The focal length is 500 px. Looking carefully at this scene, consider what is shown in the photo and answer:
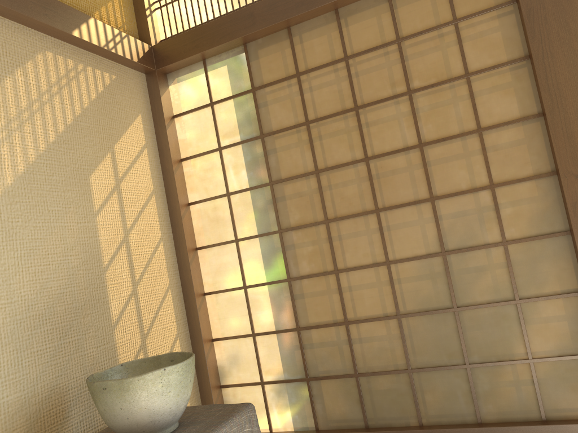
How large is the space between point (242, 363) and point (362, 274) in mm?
811

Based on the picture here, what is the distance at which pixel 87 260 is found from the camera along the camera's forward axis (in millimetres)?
2113

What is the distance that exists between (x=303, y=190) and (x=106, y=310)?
1.07 meters

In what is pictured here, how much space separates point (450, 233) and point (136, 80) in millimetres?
1788

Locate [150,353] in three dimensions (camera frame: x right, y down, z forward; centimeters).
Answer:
(-65, 64, 235)

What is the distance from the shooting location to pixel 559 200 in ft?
6.76

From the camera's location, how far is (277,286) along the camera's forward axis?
255 centimetres

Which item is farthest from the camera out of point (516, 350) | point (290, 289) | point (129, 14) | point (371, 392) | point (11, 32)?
point (129, 14)

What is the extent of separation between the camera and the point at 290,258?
2524mm

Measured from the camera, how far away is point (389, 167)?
2.33 metres

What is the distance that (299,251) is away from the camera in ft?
8.22

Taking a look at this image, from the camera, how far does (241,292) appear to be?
263 cm

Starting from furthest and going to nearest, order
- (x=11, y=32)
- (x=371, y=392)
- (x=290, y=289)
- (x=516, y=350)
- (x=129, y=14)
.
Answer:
(x=129, y=14), (x=290, y=289), (x=371, y=392), (x=516, y=350), (x=11, y=32)

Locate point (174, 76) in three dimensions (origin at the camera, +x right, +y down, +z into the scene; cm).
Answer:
(-64, -78, 280)

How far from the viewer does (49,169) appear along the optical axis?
2.03m

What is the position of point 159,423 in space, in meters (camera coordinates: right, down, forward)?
(-0.41, 0.65, 1.58)

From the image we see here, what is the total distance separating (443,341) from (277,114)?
1.35 metres

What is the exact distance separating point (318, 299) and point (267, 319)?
12.1 inches

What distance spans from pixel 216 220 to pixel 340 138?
800mm

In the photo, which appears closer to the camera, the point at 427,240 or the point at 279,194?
the point at 427,240

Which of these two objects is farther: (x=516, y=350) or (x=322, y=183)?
(x=322, y=183)

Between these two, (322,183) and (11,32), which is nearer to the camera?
(11,32)

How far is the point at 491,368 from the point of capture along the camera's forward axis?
85.1 inches
